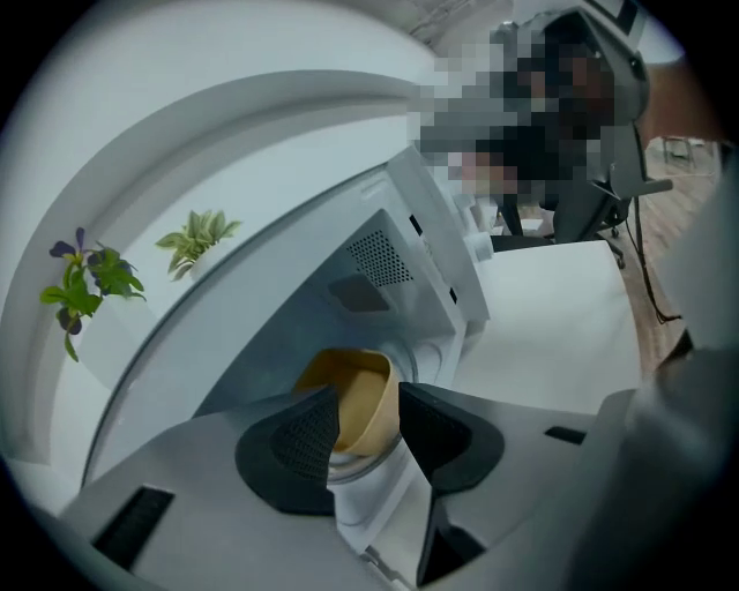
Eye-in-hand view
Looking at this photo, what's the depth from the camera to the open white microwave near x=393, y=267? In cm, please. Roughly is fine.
18 cm.
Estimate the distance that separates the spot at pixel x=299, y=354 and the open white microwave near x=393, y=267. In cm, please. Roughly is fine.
26 cm.
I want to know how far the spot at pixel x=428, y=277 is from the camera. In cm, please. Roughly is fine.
17 cm.
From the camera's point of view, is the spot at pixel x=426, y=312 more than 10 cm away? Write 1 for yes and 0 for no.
1
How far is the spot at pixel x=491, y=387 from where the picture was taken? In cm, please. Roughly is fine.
17 cm.
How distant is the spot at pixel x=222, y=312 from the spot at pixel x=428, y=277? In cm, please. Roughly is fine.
17 cm.
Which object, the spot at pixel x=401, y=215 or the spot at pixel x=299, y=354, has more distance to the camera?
The spot at pixel x=299, y=354.
